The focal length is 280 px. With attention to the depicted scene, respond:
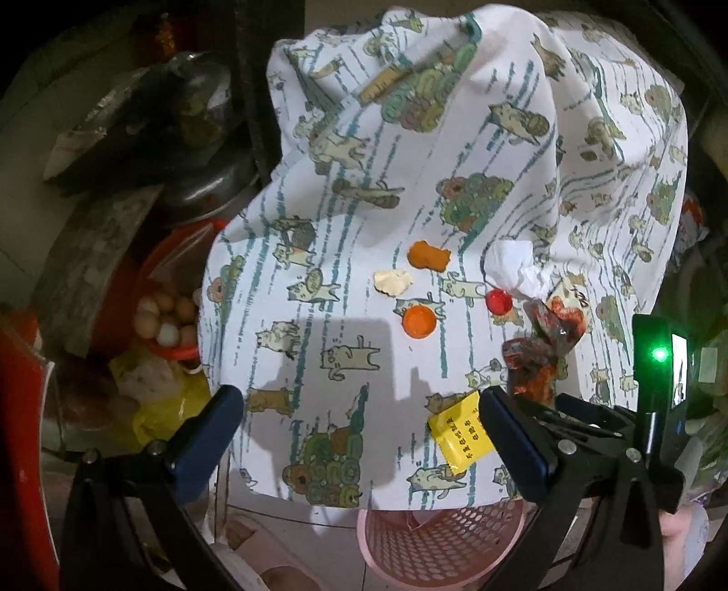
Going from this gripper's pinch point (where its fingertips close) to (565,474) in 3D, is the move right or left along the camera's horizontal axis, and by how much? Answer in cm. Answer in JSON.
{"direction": "right", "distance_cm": 5.6}

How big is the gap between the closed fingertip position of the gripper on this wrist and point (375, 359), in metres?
0.114

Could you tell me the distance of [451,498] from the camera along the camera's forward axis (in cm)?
18.9

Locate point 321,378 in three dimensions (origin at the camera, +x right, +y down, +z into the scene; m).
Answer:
(-0.034, 0.062, 0.232)

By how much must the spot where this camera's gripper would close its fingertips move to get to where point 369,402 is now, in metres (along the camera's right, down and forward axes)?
(0.007, 0.046, 0.095)

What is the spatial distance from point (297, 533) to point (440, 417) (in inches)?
17.76

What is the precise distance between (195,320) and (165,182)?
0.237 meters

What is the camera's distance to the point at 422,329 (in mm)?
254

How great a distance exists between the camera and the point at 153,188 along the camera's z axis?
333mm

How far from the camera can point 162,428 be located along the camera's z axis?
280 mm

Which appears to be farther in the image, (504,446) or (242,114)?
(242,114)

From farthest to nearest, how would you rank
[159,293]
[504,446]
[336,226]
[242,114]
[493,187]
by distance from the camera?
[159,293]
[242,114]
[336,226]
[493,187]
[504,446]

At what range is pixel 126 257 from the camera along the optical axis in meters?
0.299

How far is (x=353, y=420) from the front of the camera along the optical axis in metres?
0.218

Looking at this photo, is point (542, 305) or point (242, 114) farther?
point (242, 114)

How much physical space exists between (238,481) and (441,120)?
639mm

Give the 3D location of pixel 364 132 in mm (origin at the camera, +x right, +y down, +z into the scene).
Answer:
(2, -106, 147)

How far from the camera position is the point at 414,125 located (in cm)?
14.3

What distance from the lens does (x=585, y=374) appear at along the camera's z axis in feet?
0.801

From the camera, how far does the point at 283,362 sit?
0.236 m

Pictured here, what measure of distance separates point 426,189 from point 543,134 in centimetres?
11.2

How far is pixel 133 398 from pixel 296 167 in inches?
15.54

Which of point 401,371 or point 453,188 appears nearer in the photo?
point 453,188

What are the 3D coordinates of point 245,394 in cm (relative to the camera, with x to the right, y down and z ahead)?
(-10.0, 7.6, 21.6)

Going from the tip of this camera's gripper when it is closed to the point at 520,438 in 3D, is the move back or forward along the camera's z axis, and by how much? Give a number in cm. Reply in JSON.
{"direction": "back", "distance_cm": 6.0}

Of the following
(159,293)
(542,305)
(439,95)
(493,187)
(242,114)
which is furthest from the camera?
(159,293)

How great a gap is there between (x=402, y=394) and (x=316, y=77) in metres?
0.352
